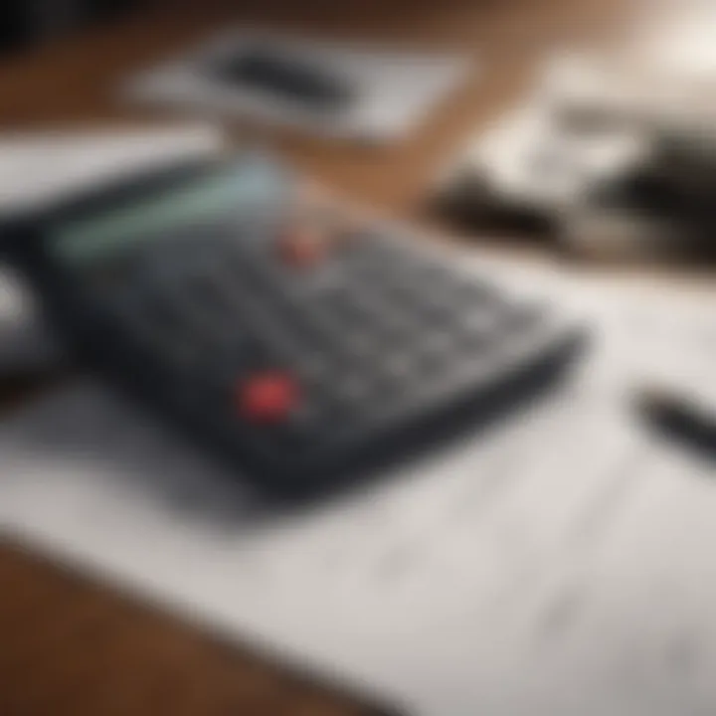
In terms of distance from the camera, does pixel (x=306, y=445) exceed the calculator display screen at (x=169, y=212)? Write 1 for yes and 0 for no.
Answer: 0
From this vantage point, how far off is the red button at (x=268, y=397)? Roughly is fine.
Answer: around 67 centimetres
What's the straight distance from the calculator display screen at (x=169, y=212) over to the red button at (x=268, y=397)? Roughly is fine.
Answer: around 11 centimetres
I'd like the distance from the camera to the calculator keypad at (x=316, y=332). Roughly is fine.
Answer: around 71 centimetres
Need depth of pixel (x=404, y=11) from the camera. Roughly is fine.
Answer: around 112 centimetres
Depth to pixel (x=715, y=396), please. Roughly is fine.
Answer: around 69 centimetres
